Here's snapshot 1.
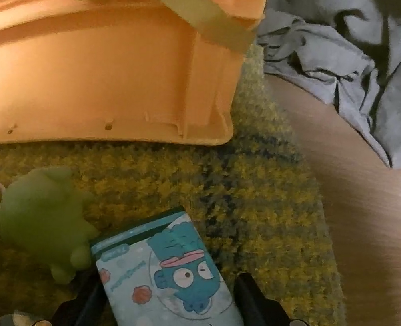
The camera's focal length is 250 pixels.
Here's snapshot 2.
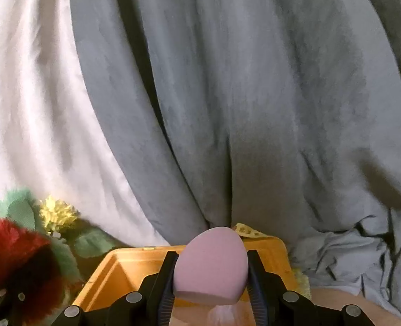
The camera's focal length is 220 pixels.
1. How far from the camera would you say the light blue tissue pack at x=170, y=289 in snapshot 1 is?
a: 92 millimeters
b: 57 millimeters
a
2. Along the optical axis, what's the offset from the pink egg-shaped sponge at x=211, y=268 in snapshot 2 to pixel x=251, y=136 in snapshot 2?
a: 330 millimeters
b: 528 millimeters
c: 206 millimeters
c
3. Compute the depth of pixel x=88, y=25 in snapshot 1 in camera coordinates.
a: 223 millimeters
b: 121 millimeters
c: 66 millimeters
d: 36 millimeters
b
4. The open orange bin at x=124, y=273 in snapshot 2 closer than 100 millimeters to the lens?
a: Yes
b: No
b
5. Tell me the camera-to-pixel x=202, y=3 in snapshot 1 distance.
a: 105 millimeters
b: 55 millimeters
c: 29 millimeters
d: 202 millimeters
a
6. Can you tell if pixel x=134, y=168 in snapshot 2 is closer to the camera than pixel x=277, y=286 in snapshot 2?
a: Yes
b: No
b
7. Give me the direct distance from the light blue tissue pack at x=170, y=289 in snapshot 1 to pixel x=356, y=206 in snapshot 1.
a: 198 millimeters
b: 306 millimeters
a
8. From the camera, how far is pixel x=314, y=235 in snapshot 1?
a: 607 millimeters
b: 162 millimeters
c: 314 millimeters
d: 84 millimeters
b
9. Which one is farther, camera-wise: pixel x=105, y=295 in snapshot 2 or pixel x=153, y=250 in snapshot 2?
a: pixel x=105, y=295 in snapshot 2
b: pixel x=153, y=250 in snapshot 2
b
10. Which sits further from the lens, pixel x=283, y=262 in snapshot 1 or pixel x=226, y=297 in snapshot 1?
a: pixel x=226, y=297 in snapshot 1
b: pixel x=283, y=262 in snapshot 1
b
